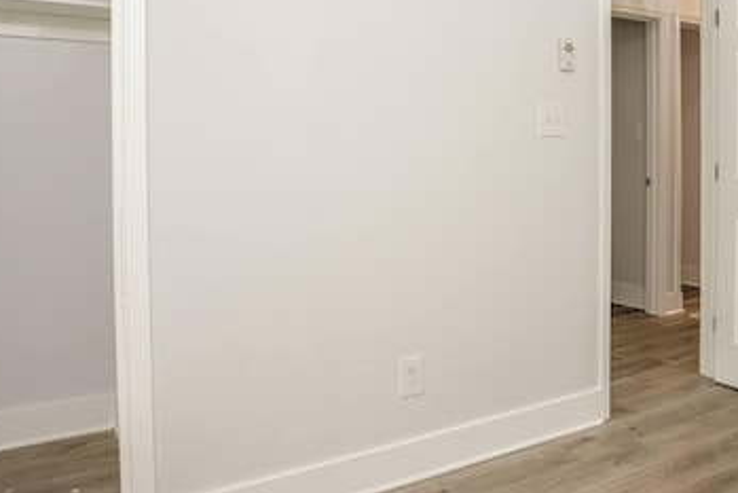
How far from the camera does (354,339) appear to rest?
7.42 feet

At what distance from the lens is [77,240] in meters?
2.97

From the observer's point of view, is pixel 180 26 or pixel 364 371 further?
pixel 364 371

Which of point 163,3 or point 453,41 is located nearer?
point 163,3

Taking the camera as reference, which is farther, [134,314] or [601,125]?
[601,125]

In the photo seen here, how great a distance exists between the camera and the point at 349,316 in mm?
2243

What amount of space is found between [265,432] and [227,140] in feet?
3.07

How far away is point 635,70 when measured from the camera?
14.3 feet

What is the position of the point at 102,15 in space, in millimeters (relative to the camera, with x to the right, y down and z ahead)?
(-1108, -990, 2781)

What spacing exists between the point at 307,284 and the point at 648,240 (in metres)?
3.10

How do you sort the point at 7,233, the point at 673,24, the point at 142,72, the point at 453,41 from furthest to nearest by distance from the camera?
the point at 673,24
the point at 7,233
the point at 453,41
the point at 142,72

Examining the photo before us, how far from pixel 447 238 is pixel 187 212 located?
0.91 metres

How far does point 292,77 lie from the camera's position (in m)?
2.06

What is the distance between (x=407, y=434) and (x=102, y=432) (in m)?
1.44

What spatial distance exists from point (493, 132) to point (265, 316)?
1075 mm

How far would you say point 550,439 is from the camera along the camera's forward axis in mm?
2637

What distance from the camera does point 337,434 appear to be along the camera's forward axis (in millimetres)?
2271

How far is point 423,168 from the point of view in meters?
2.29

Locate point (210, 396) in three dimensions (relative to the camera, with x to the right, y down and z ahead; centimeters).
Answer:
(-46, 44, 209)

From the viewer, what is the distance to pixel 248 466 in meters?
2.17

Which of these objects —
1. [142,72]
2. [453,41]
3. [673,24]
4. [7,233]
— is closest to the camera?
[142,72]

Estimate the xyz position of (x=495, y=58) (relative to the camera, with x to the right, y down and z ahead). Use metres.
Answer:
(0.50, -0.74, 2.35)

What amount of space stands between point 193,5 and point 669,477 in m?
2.28
